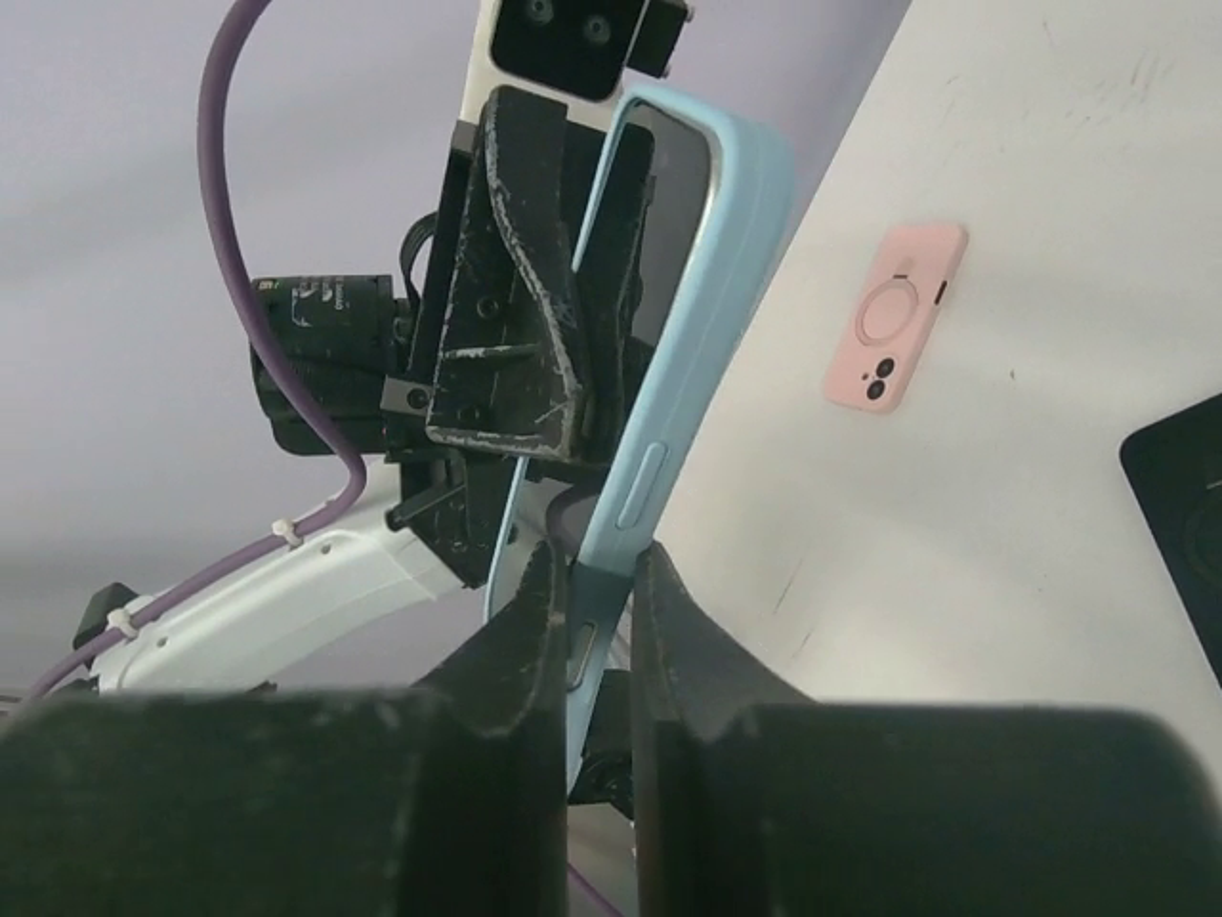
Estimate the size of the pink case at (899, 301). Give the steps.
True span ≈ 15.1 cm
Endpoints: (855, 408), (932, 225)
Span in the image = sqrt((932 - 855)^2 + (408 - 225)^2) = 199 px
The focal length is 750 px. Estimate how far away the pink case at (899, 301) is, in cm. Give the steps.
Depth = focal length * true span / span in the image = 750 * 15.1 / 199 = 56.9 cm
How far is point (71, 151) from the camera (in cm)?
53.4
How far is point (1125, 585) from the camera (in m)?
0.385
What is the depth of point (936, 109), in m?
0.613
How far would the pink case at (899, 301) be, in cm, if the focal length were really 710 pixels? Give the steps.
Depth = focal length * true span / span in the image = 710 * 15.1 / 199 = 53.9 cm
